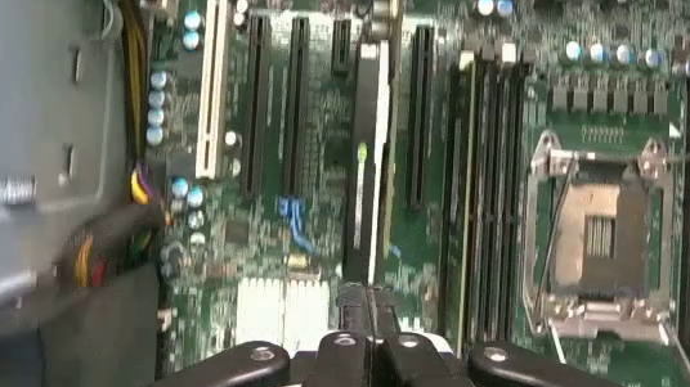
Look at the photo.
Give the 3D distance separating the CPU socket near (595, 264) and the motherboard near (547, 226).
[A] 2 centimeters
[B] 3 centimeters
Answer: B
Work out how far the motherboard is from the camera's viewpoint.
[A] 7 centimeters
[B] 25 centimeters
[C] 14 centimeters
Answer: B
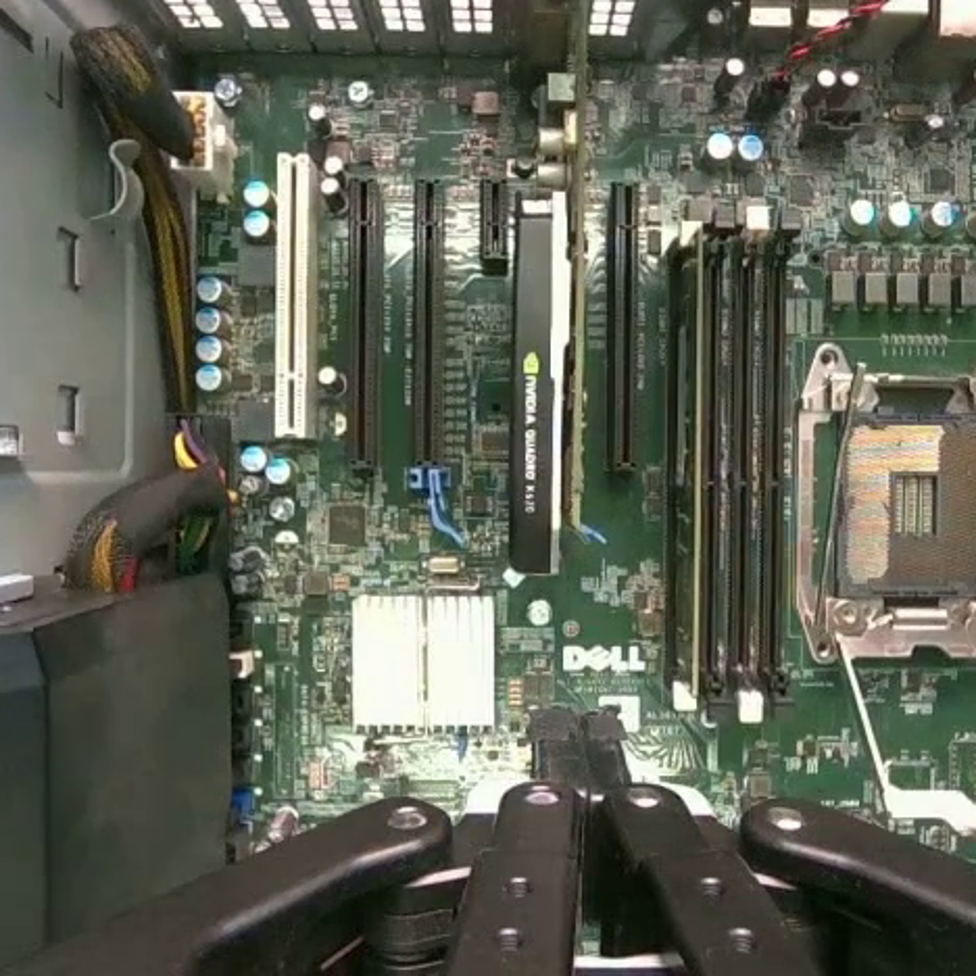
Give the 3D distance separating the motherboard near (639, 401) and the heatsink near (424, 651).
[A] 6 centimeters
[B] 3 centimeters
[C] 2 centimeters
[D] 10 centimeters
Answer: D
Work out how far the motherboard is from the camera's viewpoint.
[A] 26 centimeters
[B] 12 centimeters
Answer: A
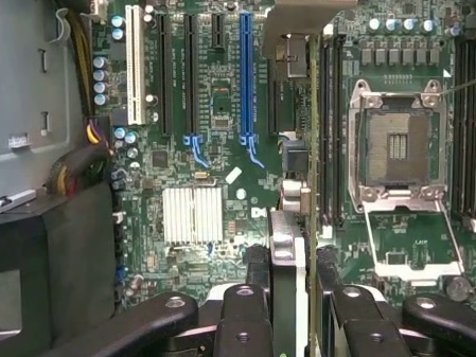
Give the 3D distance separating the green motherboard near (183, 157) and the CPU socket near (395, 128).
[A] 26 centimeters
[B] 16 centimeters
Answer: B
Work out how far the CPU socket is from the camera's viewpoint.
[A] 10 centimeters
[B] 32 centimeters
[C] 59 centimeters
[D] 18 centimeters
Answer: B
